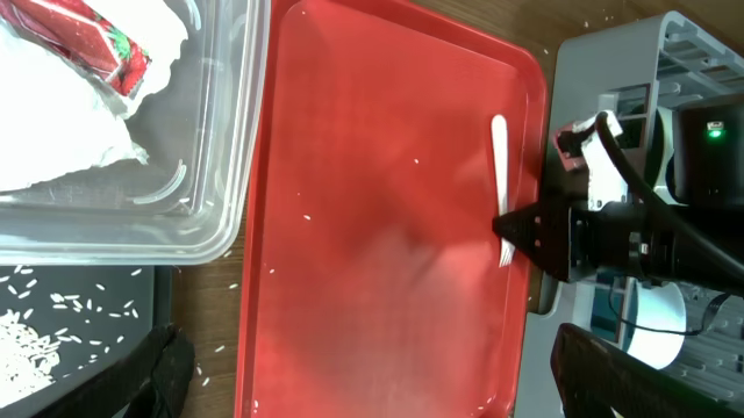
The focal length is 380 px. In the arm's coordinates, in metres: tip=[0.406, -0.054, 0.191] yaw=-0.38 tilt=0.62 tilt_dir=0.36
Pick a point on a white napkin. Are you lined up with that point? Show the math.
White napkin: at (58, 129)
Going straight down, the gripper lands at: (241, 242)
Error right in the image ≈ -0.095 m
Error up in the image ≈ 0.068 m
Image right, in the arm's axes = (cos(yaw), sin(yaw)) = (cos(-0.38), sin(-0.38)) = (0.929, -0.371)
Image up, in the arm's axes = (-sin(yaw), cos(yaw)) = (0.371, 0.929)
Move = error right * image right + error up * image up = -0.095 * (0.929, -0.371) + 0.068 * (0.371, 0.929) = (-0.063, 0.098) m
Goal = tip + move = (0.406, -0.054) + (-0.063, 0.098) = (0.343, 0.044) m
Length of the move = sqrt((-0.063)^2 + 0.098^2) = 0.117 m
Lined up (within 0.02 m)? 0.117 >= 0.02, so no
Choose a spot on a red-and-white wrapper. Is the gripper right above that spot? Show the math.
Red-and-white wrapper: at (99, 41)
Going straight down, the gripper lands at: (241, 242)
Error right in the image ≈ -0.079 m
Error up in the image ≈ 0.120 m
Image right, in the arm's axes = (cos(yaw), sin(yaw)) = (cos(-0.38), sin(-0.38)) = (0.929, -0.371)
Image up, in the arm's axes = (-sin(yaw), cos(yaw)) = (0.371, 0.929)
Move = error right * image right + error up * image up = -0.079 * (0.929, -0.371) + 0.120 * (0.371, 0.929) = (-0.029, 0.141) m
Goal = tip + move = (0.406, -0.054) + (-0.029, 0.141) = (0.377, 0.087) m
Length of the move = sqrt((-0.029)^2 + 0.141^2) = 0.144 m
Lined up (within 0.02 m)? 0.144 >= 0.02, so no
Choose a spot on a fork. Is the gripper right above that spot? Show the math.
Fork: at (500, 164)
Going straight down, the gripper lands at: (241, 242)
Error right in the image ≈ 0.253 m
Error up in the image ≈ 0.065 m
Image right, in the arm's axes = (cos(yaw), sin(yaw)) = (cos(-0.38), sin(-0.38)) = (0.929, -0.371)
Image up, in the arm's axes = (-sin(yaw), cos(yaw)) = (0.371, 0.929)
Move = error right * image right + error up * image up = 0.253 * (0.929, -0.371) + 0.065 * (0.371, 0.929) = (0.259, -0.033) m
Goal = tip + move = (0.406, -0.054) + (0.259, -0.033) = (0.665, -0.087) m
Length of the move = sqrt(0.259^2 + (-0.033)^2) = 0.261 m
Lined up (within 0.02 m)? 0.261 >= 0.02, so no
